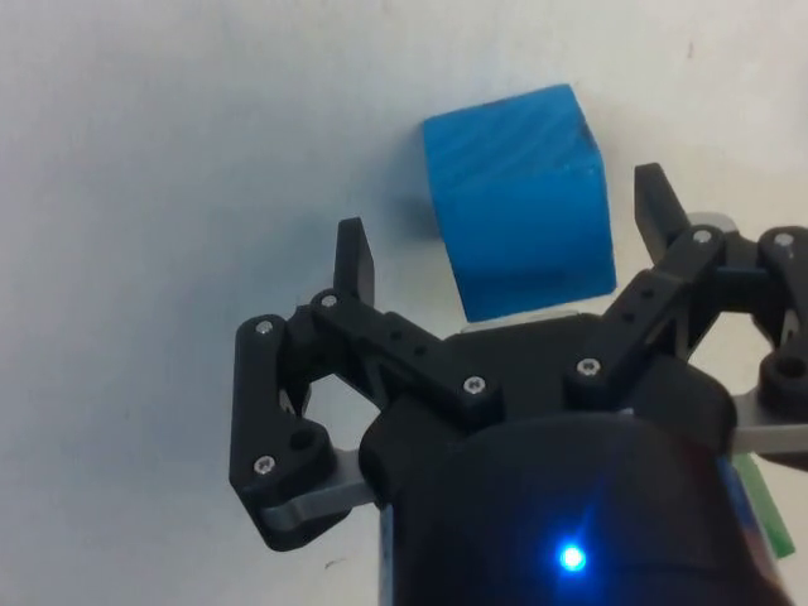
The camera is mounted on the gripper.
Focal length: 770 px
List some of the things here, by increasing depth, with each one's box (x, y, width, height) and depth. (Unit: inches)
- blue wooden cube: [423, 85, 193, 237]; 8.3 in
- green block: [732, 454, 63, 105]; 13.2 in

